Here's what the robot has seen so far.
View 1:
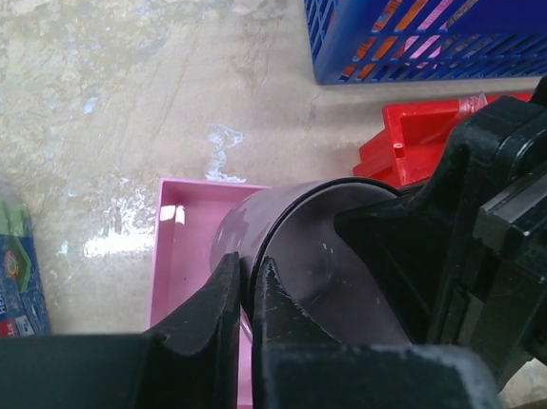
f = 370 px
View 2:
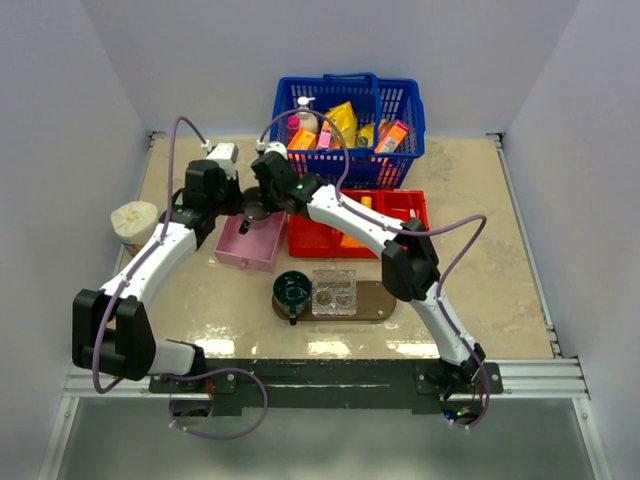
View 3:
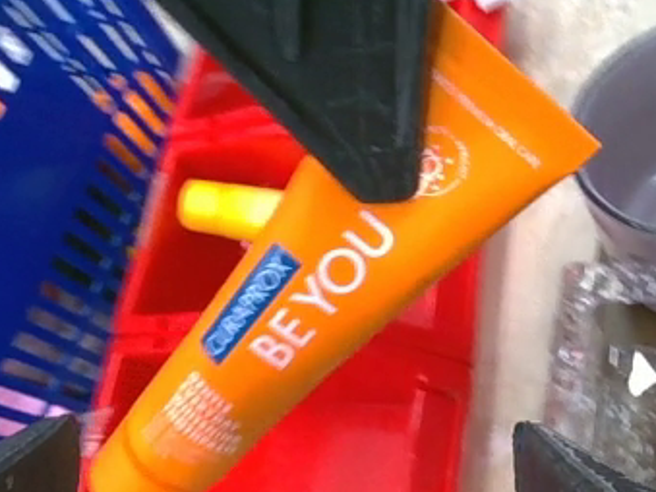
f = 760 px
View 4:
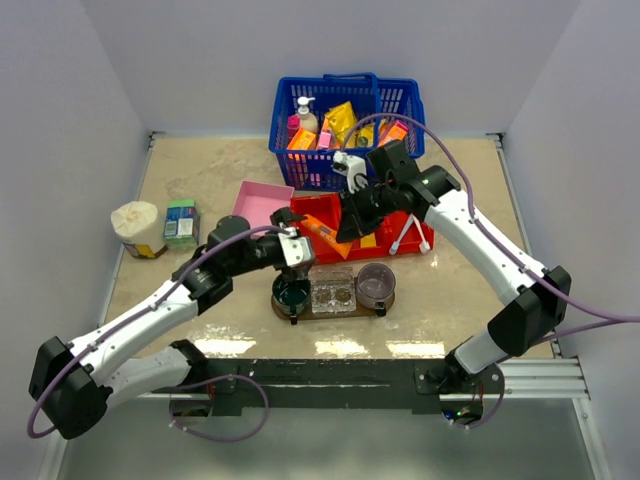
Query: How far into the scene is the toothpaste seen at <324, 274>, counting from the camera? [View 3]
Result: 16.1 centimeters, roughly.
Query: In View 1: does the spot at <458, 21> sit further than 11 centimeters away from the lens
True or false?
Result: True.
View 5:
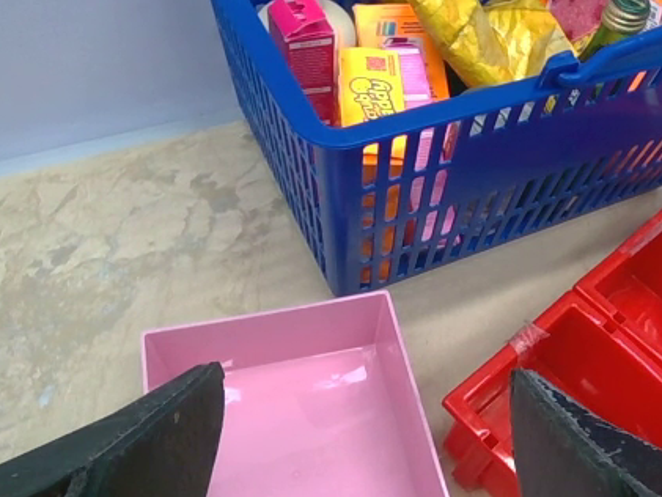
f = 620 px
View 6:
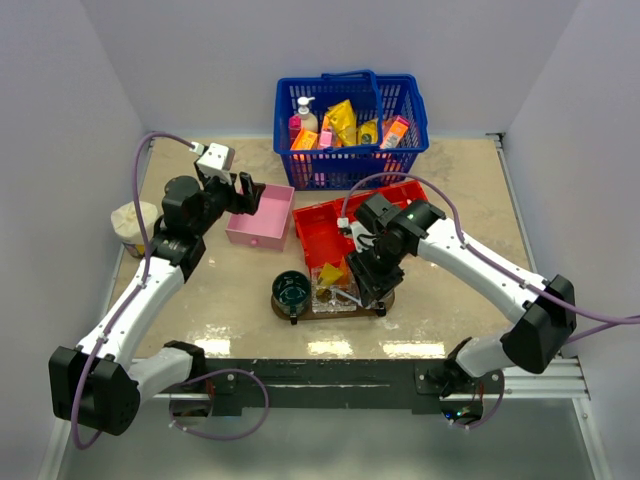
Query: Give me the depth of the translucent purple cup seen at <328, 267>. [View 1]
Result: Looks like 20.1 centimeters.
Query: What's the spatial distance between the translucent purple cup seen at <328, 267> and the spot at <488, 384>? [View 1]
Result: Around 17.1 centimeters.
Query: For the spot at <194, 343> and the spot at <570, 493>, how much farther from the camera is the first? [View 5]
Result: Something like 28.8 centimeters.
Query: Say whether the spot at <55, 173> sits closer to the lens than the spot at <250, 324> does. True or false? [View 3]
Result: False.
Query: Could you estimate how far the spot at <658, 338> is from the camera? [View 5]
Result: Depth: 44.3 centimeters.
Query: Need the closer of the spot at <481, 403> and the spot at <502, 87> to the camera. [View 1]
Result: The spot at <481, 403> is closer.
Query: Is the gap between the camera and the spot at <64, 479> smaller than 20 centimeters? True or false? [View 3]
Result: True.
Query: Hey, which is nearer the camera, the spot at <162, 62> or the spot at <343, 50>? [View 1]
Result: It looks like the spot at <343, 50> is nearer.
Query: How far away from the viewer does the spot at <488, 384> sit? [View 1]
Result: Somewhere near 3.2 centimeters.
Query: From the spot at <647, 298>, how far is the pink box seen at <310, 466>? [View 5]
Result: They're about 29.4 centimeters apart.
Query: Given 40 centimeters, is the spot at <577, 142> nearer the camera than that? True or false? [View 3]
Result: True.
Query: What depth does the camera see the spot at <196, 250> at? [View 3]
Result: Estimated at 43.9 centimeters.
